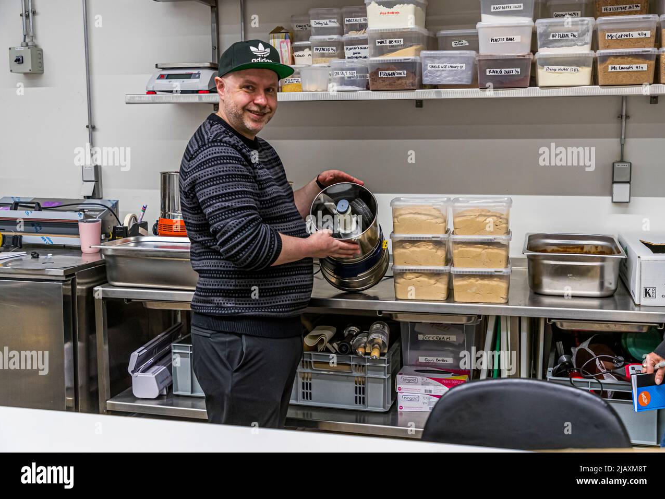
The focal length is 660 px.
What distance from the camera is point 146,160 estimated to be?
3455 millimetres

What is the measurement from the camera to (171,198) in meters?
3.06

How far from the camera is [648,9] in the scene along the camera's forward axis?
2636 mm

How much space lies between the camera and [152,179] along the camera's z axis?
3467 millimetres

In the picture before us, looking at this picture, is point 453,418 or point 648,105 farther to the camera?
point 648,105

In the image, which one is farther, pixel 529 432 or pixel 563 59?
pixel 563 59

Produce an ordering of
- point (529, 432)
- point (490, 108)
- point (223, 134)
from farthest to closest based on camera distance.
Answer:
point (490, 108) → point (223, 134) → point (529, 432)

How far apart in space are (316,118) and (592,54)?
1.29 m

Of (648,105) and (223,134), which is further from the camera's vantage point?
(648,105)

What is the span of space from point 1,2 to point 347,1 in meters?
1.94

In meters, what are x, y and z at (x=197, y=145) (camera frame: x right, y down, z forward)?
(-0.42, -0.32, 2.05)

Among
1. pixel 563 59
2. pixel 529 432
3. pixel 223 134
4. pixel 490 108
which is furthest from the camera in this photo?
pixel 490 108

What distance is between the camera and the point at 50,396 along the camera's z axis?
278 cm

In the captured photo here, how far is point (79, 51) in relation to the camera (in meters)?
3.50

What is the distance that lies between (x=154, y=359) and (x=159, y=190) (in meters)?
0.93

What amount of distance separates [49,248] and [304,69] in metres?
1.56

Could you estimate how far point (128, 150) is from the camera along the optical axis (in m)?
3.48

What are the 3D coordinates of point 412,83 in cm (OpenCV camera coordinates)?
(32, -66, 264)

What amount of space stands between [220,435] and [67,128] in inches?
112

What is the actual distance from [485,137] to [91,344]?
198cm

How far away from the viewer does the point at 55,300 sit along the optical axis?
2.71m

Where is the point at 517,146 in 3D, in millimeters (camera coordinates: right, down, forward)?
(832, -462, 2965)

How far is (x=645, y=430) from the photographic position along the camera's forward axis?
239 cm
